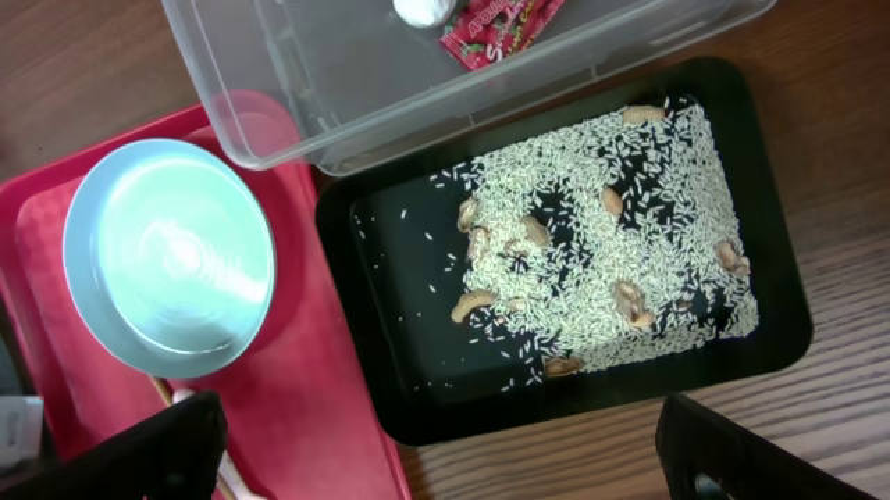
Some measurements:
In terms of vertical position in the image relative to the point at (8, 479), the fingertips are further up.
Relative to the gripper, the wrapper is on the right.
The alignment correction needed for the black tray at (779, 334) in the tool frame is 20.1 cm right and 8.5 cm down.
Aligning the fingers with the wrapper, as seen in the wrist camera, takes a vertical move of 8.2 cm up.
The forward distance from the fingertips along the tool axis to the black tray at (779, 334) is 15.0 cm.
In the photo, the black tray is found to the right of the gripper.
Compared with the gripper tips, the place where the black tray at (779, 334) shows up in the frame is higher.
